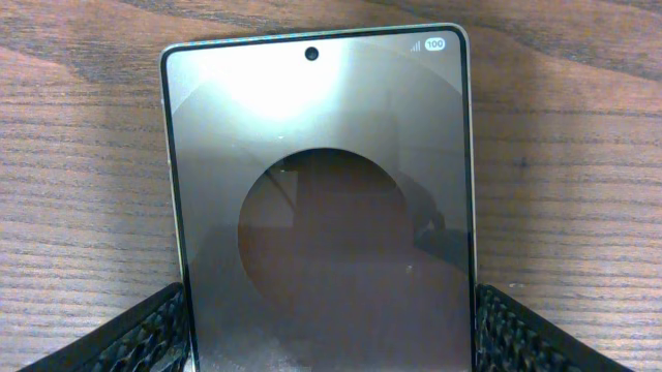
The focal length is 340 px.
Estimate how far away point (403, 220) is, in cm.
9.0
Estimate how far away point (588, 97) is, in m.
0.094
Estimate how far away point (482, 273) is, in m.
0.098
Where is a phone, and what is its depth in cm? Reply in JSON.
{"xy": [318, 118], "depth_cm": 8.6}
